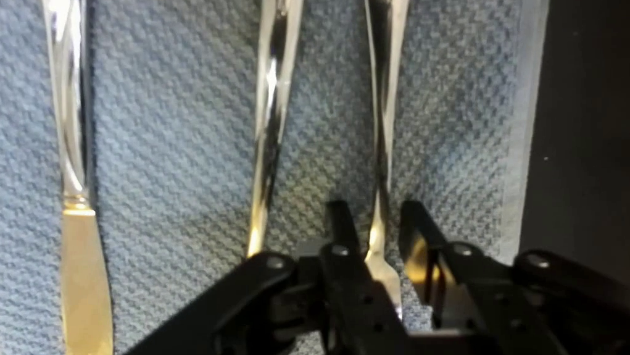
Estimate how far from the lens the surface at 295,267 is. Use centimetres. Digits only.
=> 11.9
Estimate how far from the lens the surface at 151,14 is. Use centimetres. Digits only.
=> 13.6
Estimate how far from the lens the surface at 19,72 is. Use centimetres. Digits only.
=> 13.7
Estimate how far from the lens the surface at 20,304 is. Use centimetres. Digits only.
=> 16.1
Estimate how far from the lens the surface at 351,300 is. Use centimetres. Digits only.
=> 9.7
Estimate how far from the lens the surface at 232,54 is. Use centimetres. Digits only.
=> 14.4
